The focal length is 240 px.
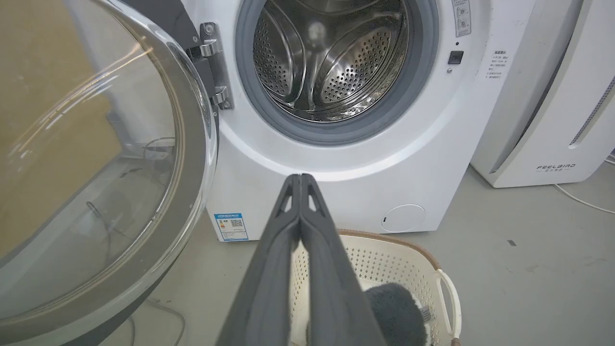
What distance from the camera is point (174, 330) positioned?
19.62 inches

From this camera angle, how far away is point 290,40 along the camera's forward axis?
2.290ft

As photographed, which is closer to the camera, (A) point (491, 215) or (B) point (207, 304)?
(B) point (207, 304)

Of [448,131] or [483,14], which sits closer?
[483,14]

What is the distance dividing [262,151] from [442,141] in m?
0.372

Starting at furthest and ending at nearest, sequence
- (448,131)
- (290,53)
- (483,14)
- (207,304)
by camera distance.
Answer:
(290,53) → (207,304) → (448,131) → (483,14)

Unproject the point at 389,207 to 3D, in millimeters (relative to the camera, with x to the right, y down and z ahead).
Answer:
(211, 103, 583)

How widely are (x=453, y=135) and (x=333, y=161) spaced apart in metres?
0.248

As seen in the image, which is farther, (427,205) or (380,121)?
(427,205)

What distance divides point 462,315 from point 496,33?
1.845ft

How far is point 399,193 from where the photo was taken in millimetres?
556

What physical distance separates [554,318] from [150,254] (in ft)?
2.628

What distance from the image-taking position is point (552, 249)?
60.7cm

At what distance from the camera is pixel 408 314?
38.7 centimetres

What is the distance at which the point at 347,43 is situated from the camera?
2.277 feet

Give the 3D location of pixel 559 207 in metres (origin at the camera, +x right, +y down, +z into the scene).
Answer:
(0.841, 0.135, 0.719)

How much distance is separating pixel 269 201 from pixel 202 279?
0.900 ft

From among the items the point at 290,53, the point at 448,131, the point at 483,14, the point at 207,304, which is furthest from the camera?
the point at 290,53

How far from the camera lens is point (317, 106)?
0.810 meters

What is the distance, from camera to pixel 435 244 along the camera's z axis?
0.647 m

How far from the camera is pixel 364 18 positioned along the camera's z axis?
0.628m

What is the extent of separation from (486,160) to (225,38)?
927 mm

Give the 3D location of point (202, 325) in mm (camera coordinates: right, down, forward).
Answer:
(-227, 351, 506)
